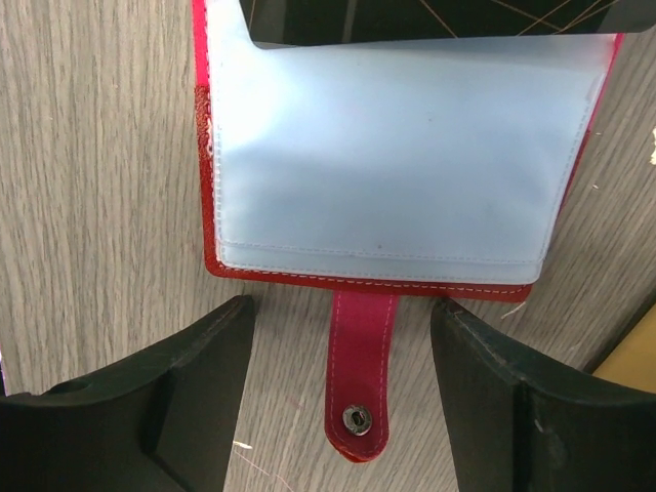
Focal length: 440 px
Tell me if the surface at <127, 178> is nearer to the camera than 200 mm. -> Yes.
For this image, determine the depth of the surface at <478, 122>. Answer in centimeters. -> 10.8
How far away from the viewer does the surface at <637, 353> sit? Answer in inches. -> 5.3
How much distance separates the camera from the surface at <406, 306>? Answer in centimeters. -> 14.8
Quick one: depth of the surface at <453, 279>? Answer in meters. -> 0.129
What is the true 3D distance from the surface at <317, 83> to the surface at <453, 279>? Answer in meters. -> 0.067
